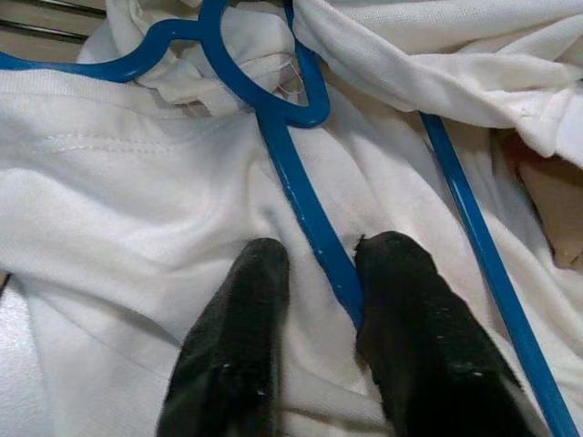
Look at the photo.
[request] Is it the spot at (516,320) or the spot at (65,214) that's farther from the camera?
A: the spot at (516,320)
B: the spot at (65,214)
[reply] A
[request] Figure out whether the spot at (353,378) or the spot at (177,96) is nearer the camera.
A: the spot at (353,378)
B: the spot at (177,96)
[reply] A
[request] How far away from the viewer does the spot at (286,278) sit?
A: 7.2 in
B: 3.7 in
[reply] B
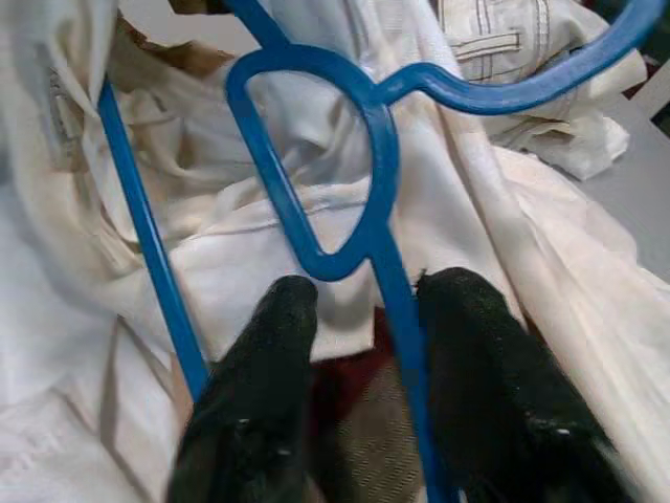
[request] Is it the spot at (171,383) or the spot at (188,88) that's farther from the camera?
A: the spot at (171,383)
B: the spot at (188,88)
[reply] B
[request] Figure out whether the spot at (498,16) or the spot at (173,119) is nearer the camera.
A: the spot at (498,16)
B: the spot at (173,119)
[reply] B
[request] How far away from the viewer does the spot at (525,30) sit?
A: 6.6 in
B: 12.0 in
[reply] B
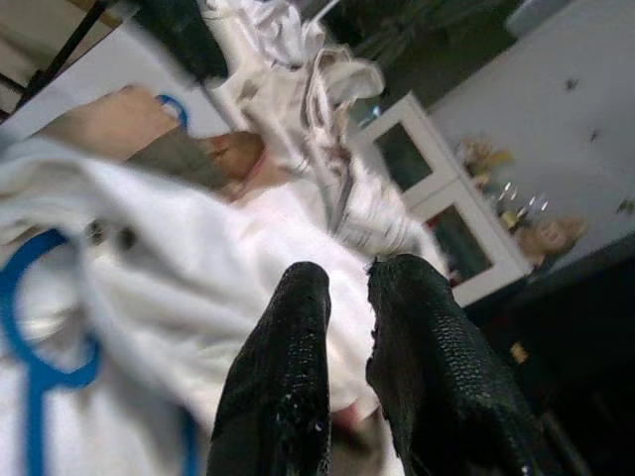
[request] Is it the spot at (26,259) or the spot at (228,155) that's farther from the camera?
A: the spot at (228,155)
B: the spot at (26,259)
[reply] A
[request] Figure out whether the spot at (303,357) or the spot at (51,430) is nearer the camera.
A: the spot at (51,430)
B: the spot at (303,357)
[reply] B
[request] How far away from the viewer does the spot at (359,189) sit?
A: 56.6 in
B: 18.4 in
C: 26.7 in
D: 38.9 in
[reply] B
